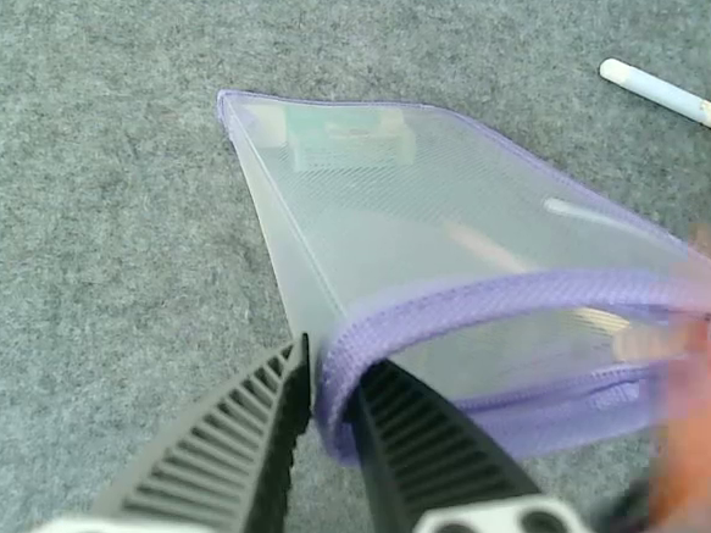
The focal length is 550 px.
Ranking point (471, 526) and point (345, 423) by depth, the farther comes out as point (345, 423).
From the viewpoint of this photo, point (570, 531) is seven centimetres away.
Along the camera's viewing axis, point (129, 188) is twenty-eight centimetres out.
The distance from point (345, 423) to point (456, 301) is four centimetres.
From where the picture was taken, point (456, 301) is about eleven centimetres away.
Measured in 3D, the distance from point (54, 279) to point (570, 531) is twenty-six centimetres.
Point (642, 59) sits thirty-four centimetres from the camera.
In this image, the depth of point (54, 279) is roughly twenty-seven centimetres.
